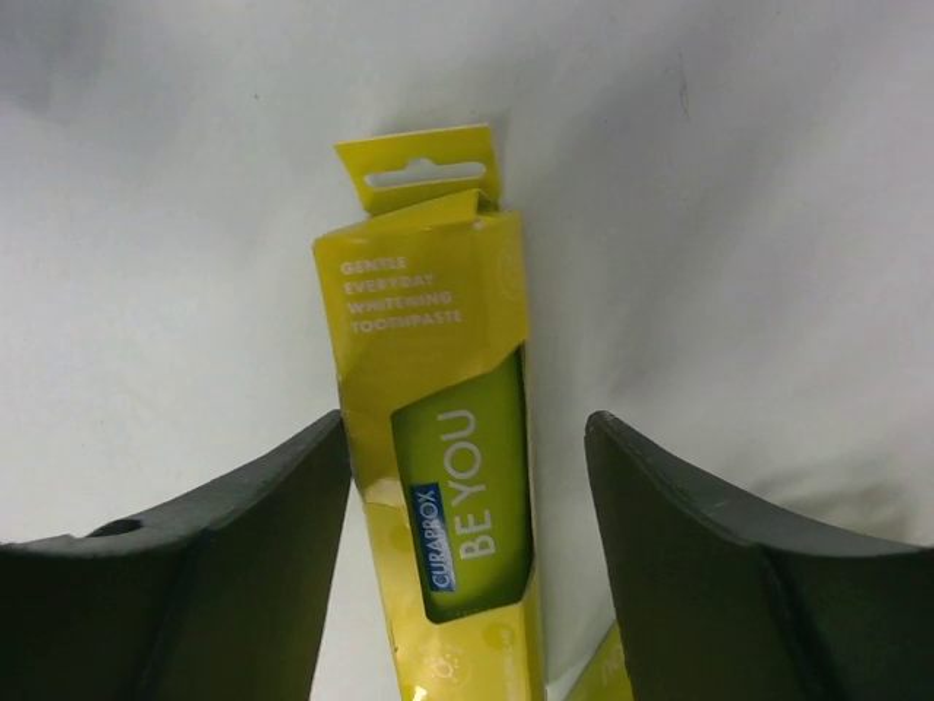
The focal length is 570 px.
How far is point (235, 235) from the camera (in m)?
0.164
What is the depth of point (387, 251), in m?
0.122
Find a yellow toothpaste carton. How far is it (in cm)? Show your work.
Pixel: (423, 281)
Endpoints: (346, 425), (526, 411)
Size in pixels = sqrt((526 - 346)**2 + (425 - 411)**2) = 181 px
Actual size ~ 4.2 cm
Depth = focal length * actual size / size in pixels = 570 * 4.2 / 181 = 13.2 cm
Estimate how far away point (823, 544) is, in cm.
6.1
